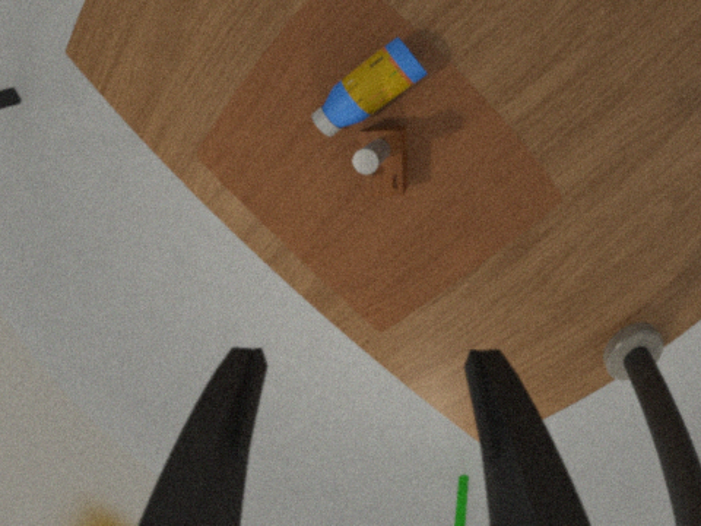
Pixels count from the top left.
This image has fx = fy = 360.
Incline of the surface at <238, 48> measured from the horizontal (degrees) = 0
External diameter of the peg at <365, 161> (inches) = 0.8
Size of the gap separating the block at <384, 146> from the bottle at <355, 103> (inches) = 0.3
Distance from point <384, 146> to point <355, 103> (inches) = 1.9
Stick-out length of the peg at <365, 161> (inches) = 2.3
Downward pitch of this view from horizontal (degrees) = 58
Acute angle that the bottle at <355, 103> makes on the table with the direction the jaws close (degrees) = 39
